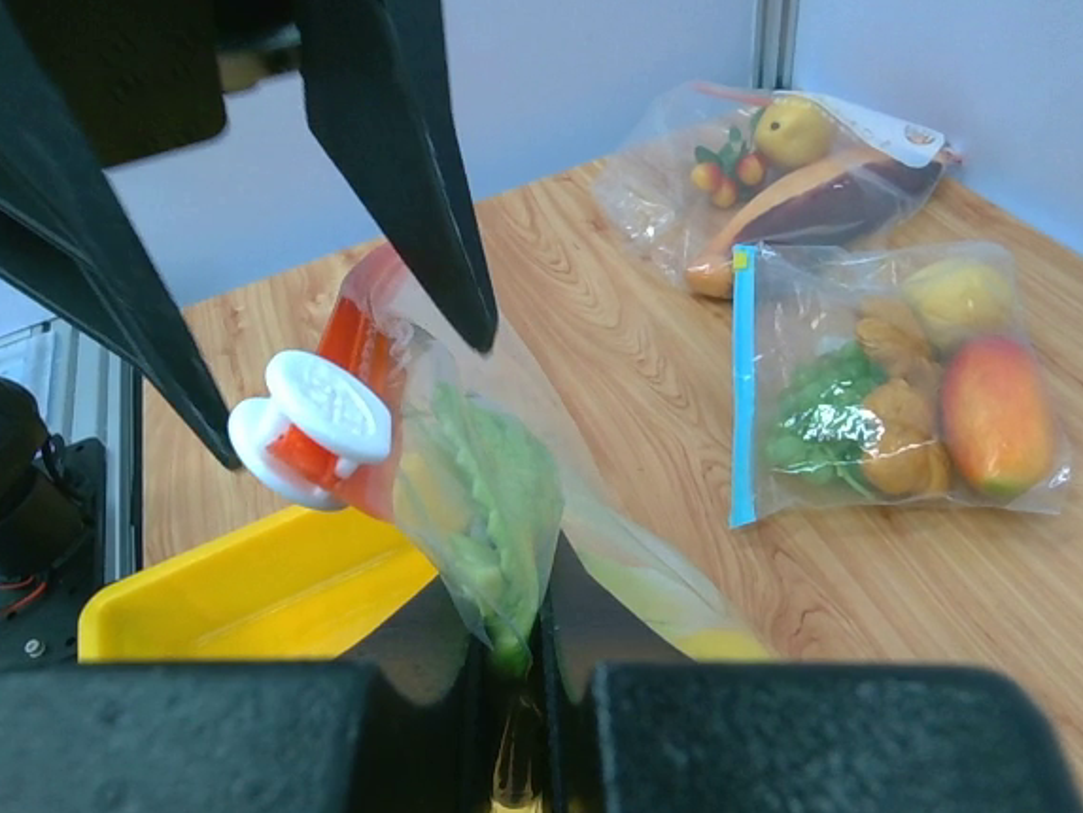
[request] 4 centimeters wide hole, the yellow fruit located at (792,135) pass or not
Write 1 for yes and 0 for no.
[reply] 0
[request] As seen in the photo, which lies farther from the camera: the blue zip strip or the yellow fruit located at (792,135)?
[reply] The yellow fruit.
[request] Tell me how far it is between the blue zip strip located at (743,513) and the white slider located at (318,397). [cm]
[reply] 37.8 centimeters.
